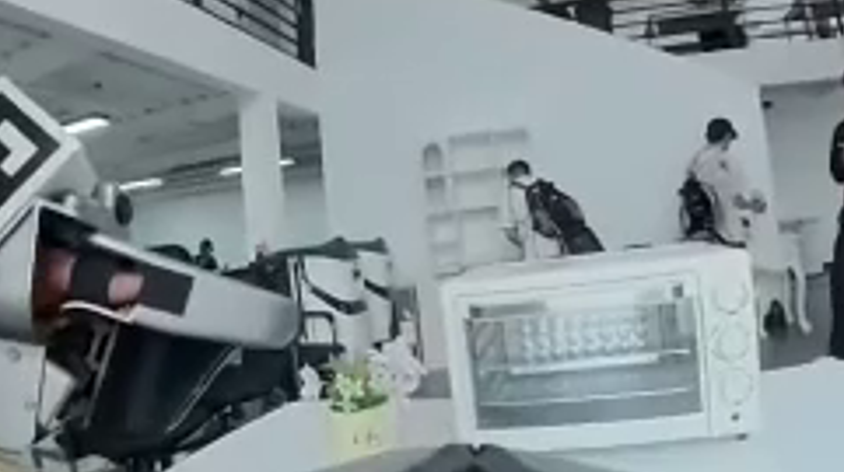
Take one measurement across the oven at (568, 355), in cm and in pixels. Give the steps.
Real size ~ 41.2 cm
Endpoints: (450, 369), (759, 335)
Apparent size = sqrt((759 - 450)**2 + (369 - 335)**2) = 311 px
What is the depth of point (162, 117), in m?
4.633
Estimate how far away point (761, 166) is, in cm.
400.9
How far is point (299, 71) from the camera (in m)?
4.410
